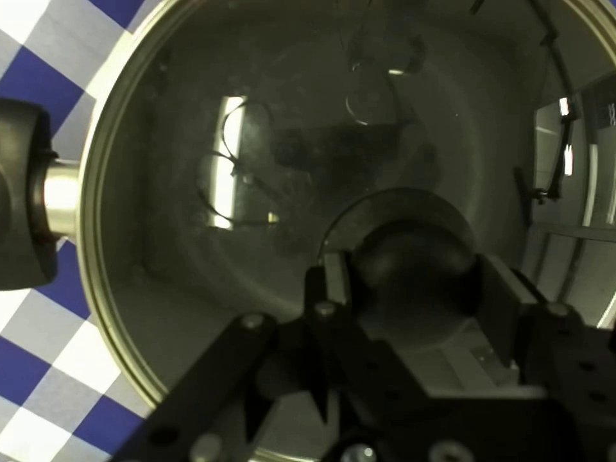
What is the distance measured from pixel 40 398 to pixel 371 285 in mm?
304

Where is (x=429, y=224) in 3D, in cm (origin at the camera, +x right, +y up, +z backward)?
(4.1, 0.2, -15.6)

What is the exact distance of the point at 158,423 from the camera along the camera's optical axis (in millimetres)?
89

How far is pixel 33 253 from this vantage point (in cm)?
21.1

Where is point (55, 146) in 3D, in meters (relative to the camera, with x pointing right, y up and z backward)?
(-0.153, 0.051, -0.292)

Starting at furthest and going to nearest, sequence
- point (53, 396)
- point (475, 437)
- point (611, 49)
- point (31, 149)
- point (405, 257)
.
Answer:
point (53, 396), point (31, 149), point (611, 49), point (405, 257), point (475, 437)

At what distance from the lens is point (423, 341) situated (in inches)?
6.10

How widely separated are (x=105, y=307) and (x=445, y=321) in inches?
5.32

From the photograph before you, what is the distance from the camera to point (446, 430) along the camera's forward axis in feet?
0.252

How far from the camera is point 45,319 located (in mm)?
326

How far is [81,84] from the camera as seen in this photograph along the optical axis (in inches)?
11.08

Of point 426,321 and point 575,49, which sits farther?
point 575,49

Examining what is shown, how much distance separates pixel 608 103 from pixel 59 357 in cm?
35.9

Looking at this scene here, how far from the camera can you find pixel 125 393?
34.4 cm

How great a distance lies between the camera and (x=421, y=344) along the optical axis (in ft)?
0.510

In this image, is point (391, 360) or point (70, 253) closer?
point (391, 360)

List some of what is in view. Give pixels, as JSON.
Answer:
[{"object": "lid", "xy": [271, 160]}]

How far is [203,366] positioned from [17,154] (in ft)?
0.479
